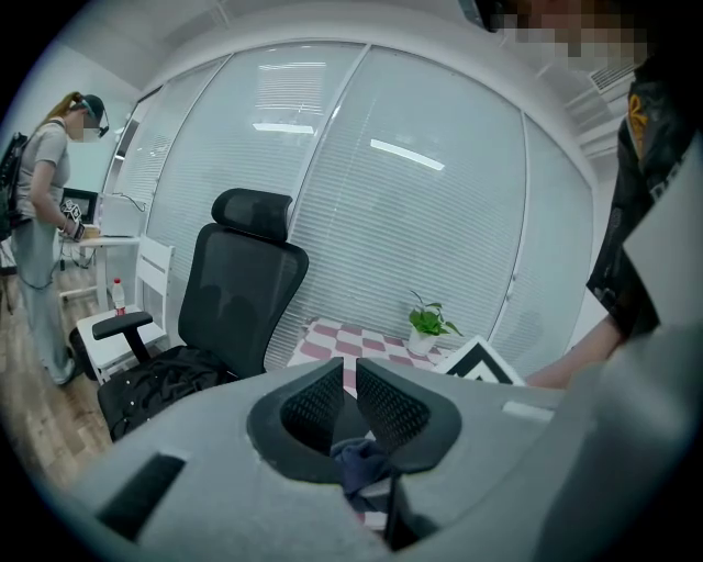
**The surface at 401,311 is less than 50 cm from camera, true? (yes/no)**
No

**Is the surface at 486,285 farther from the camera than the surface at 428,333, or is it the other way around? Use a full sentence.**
In this photo, of the surface at 486,285 and the surface at 428,333, the more distant one is the surface at 486,285.

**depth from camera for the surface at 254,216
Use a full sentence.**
The surface at 254,216 is at a depth of 52.0 cm.

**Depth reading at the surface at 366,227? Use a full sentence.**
The surface at 366,227 lies at roughly 66.0 cm from the camera.

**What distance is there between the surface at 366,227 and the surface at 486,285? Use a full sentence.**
The Euclidean distance from the surface at 366,227 to the surface at 486,285 measures 63.7 cm.

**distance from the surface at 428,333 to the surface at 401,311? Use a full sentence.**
The surface at 401,311 lies at a distance from the surface at 428,333 of about 17.6 cm.

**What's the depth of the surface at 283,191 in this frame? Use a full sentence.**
In camera coordinates, the surface at 283,191 has a depth of 62.3 cm.

